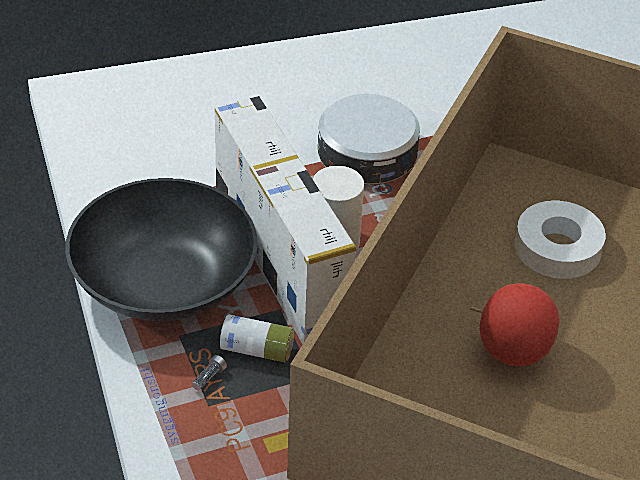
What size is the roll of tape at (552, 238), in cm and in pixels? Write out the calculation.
True size ≈ 6.8 cm
Opposite edges: (516, 231), (602, 248)
Apparent size = √((602 − 516)² + (248 − 231)²) = 88 px
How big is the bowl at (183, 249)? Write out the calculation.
True size ≈ 14.3 cm
Opposite edges: (65, 249), (256, 249)
Apparent size = 256 − 65 = 191 px
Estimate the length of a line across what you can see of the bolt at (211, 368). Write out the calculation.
True size ≈ 3.1 cm
Opposite edges: (193, 387), (222, 358)
Apparent size = √((222 − 193)² + (387 − 358)²) = 41 px
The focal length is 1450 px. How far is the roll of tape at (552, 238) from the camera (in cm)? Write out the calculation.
Depth = focal length × true size ÷ apparent size = 1450 × 6.8 ÷ 88 = 112.0 cm
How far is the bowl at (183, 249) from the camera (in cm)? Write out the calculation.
Depth = focal length × true size ÷ apparent size = 1450 × 14.3 ÷ 191 = 108.6 cm
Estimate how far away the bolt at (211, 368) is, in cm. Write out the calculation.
Depth = focal length × true size ÷ apparent size = 1450 × 3.1 ÷ 41 = 109.6 cm
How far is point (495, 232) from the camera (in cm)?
116.9
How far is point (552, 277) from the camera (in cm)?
113.5
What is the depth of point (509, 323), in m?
1.03
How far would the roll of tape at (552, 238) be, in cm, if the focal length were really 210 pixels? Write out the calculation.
Depth = focal length × true size ÷ apparent size = 210 × 6.8 ÷ 88 = 16.2 cm
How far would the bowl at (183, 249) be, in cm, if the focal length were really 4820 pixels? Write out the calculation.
Depth = focal length × true size ÷ apparent size = 4820 × 14.3 ÷ 191 = 360.9 cm
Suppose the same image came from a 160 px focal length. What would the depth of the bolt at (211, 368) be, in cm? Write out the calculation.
Depth = focal length × true size ÷ apparent size = 160 × 3.1 ÷ 41 = 12.1 cm
